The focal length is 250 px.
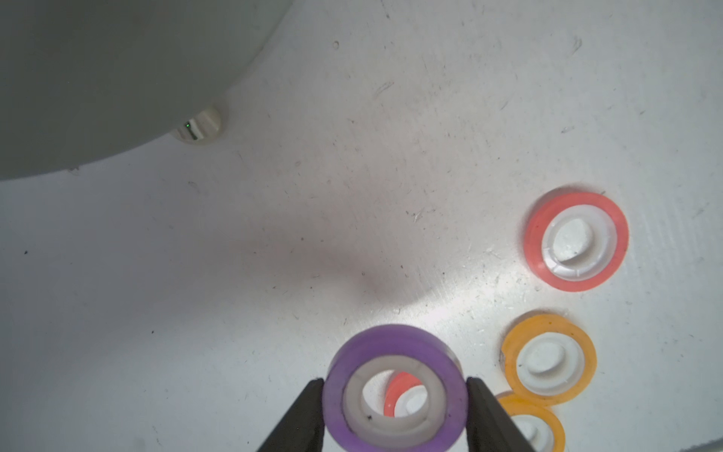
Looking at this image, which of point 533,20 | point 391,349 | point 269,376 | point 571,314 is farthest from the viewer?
point 269,376

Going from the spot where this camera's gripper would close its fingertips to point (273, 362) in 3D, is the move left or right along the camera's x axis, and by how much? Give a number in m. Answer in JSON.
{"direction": "left", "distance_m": 0.073}

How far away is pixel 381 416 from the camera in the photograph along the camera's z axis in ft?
0.287

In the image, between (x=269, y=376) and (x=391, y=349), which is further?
(x=269, y=376)

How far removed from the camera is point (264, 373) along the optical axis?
0.173 metres

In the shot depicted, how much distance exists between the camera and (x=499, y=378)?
16.3cm

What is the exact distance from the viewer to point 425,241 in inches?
5.90

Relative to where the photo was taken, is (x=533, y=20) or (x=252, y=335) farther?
(x=252, y=335)

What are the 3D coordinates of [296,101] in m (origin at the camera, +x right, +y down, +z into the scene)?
(-0.047, -0.073, 0.141)

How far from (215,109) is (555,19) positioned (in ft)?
0.606

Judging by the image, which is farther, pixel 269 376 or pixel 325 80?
pixel 269 376

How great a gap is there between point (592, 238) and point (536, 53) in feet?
0.321

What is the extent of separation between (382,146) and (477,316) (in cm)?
11.1

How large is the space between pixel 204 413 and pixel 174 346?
2.05 inches

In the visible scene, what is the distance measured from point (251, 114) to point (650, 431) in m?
0.310

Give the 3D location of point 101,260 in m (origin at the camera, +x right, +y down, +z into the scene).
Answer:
(-0.184, 0.012, 0.165)

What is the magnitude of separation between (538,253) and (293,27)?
0.177 m

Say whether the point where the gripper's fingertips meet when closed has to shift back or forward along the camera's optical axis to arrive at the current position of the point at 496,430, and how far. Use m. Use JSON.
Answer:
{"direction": "back", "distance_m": 0.029}

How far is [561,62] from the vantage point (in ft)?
0.427

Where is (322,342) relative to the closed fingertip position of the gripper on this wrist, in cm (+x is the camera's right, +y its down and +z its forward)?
(-3.8, 1.2, 7.0)

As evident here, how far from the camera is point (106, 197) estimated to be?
155 millimetres

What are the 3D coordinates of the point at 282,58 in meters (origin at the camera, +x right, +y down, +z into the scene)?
(-0.053, -0.093, 0.137)

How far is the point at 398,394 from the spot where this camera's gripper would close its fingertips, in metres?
0.081

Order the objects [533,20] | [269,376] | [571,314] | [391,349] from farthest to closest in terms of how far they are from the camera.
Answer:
[269,376] > [571,314] > [533,20] > [391,349]

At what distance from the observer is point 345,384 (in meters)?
0.081

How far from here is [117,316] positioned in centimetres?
17.4

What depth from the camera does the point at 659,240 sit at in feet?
0.468
